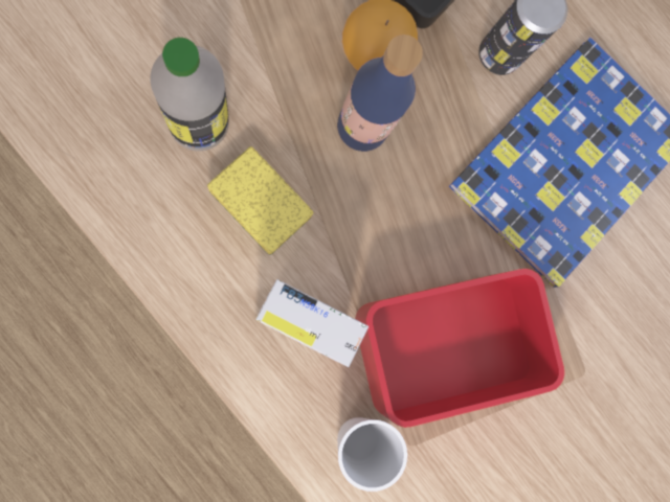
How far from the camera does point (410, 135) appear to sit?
33.02 inches

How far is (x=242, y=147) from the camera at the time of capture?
32.15 inches

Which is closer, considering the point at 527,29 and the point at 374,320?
the point at 527,29

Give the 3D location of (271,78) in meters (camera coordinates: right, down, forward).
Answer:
(-0.072, -0.195, 0.827)

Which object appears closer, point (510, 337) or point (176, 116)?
point (176, 116)

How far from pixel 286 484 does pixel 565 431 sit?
0.939m

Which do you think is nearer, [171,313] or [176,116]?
[176,116]

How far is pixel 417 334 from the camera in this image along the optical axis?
0.815 metres

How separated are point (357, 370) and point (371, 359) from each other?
0.065m

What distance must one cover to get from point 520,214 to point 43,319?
1.169 m

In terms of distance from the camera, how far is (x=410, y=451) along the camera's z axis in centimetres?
80.5

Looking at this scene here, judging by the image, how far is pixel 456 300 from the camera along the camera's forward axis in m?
0.823

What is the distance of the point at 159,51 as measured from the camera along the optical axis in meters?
0.817

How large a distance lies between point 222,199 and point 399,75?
0.826 feet

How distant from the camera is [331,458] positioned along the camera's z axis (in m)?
0.795

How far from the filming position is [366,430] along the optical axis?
0.798 m

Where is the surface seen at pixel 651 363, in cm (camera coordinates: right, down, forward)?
(36.7, 13.0, 84.6)
